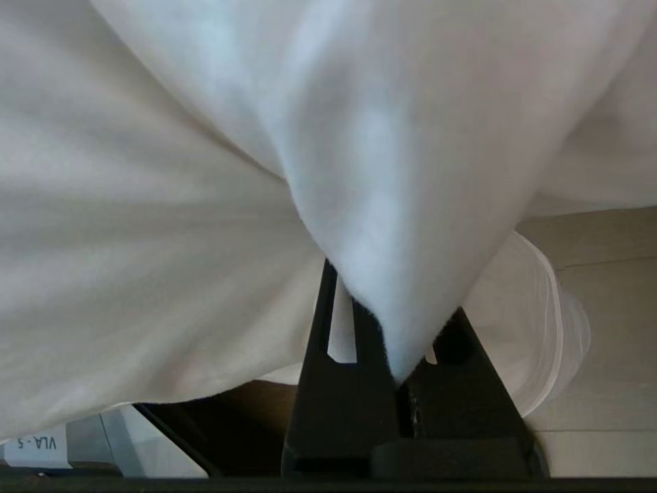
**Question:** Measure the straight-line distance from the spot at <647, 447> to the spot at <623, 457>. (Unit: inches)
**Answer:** The distance is about 1.2 in.

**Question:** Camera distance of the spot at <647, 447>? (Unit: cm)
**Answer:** Roughly 52.5 cm.

